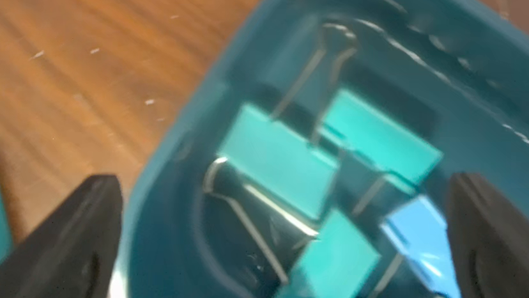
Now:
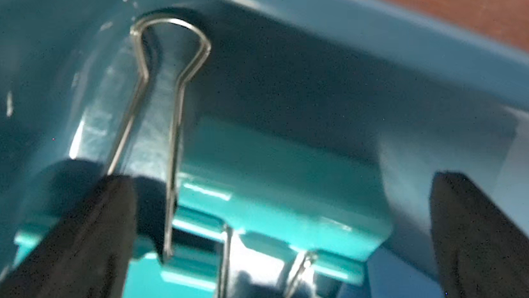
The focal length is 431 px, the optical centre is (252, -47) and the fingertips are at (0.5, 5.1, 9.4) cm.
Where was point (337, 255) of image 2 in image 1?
[401, 177]
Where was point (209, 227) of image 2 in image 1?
[337, 139]
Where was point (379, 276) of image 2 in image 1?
[420, 198]
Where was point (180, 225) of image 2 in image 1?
[322, 132]
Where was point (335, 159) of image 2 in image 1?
[408, 133]
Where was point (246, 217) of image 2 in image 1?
[356, 141]
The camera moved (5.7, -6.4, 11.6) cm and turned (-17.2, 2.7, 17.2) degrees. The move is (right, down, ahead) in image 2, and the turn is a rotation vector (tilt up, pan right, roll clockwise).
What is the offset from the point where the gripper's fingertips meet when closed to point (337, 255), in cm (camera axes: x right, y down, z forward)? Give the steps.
Same point in image 1: (401, 177)
Lens distortion: small
Without the rotation = (401, 177) rotated by (17.2, -2.7, -17.2) degrees = (403, -13)
Disparity in y = -13 − 255 = -268 px
Pixels from centre = -13 − (-47) = 34 px
Depth = (focal length × move down − pixels from centre × move ahead) / disparity = (431 × (-6.4) − 34 × 11.6) / (-268) = (-2758.4 − 394.4) / (-268) = -3152.8 / (-268) = 11.8 cm
Right of the camera ≈ 2.3 cm
Down from the camera ≈ 7.7 cm
Offset = (right, down, depth) − fingertips = (2.3, 7.7, 11.8) − (0.5, 5.1, 9.4) = (1.8, 2.6, 2.4) cm
Between the fingers? no
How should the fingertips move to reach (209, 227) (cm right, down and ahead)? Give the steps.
Same point in image 1: (337, 139)
Lens distortion: small
Without the rotation = (337, 139) rotated by (17.2, -2.7, -17.2) degrees = (340, -27)
Disparity in y = -27 − 227 = -254 px
Pixels from centre = -27 − (-47) = 20 px
Depth = (focal length × move down − pixels from centre × move ahead) / disparity = (431 × (-6.4) − 20 × 11.6) / (-254) = (-2758.4 − 232) / (-254) = -2990.4 / (-254) = 11.8 cm
Right of the camera ≈ -1.2 cm
Down from the camera ≈ 7.0 cm
Offset = (right, down, depth) − fingertips = (-1.2, 7.0, 11.8) − (0.5, 5.1, 9.4) = (-1.7, 1.9, 2.4) cm
Between the fingers? no
